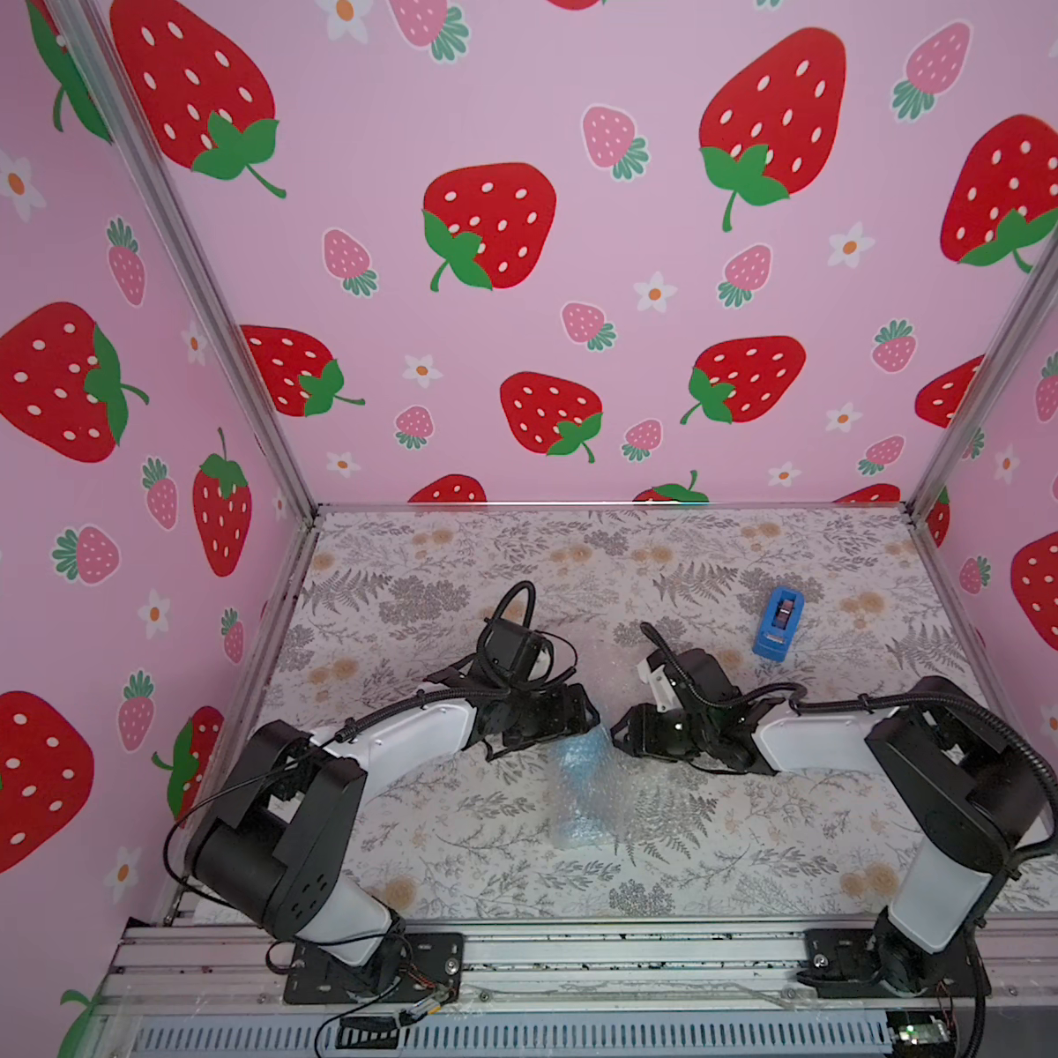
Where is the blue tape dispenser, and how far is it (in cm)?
(780, 622), 102.8 cm
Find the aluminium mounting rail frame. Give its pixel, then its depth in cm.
(189, 972), 76.3 cm
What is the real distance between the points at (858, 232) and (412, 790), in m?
0.990
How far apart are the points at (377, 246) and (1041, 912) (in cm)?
123.4
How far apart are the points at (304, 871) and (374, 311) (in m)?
0.793
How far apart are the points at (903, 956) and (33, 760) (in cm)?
89.2
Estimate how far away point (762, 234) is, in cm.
88.8
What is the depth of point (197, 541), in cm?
94.2
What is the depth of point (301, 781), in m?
0.499
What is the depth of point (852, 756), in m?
0.575
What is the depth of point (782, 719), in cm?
66.2
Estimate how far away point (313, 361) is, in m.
1.038
